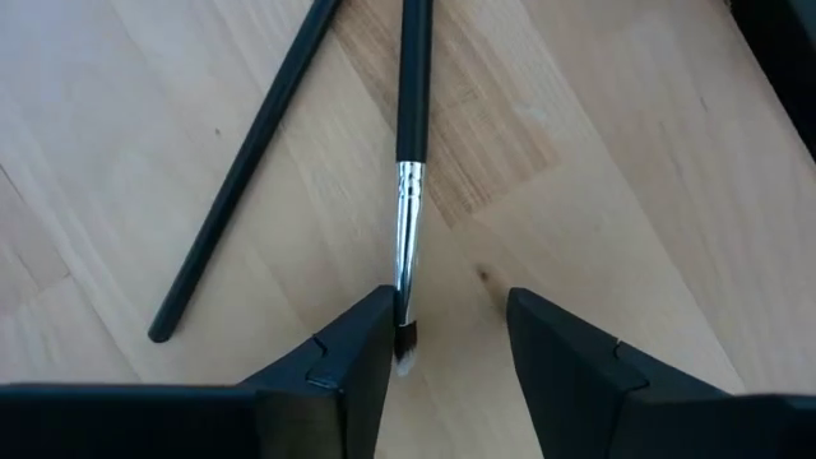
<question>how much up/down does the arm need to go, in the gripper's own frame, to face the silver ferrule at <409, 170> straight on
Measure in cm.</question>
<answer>Moving 3.7 cm up aligns it.</answer>
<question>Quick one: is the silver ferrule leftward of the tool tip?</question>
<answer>Yes.</answer>
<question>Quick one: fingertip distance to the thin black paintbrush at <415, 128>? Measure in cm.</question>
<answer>About 4.7 cm.</answer>
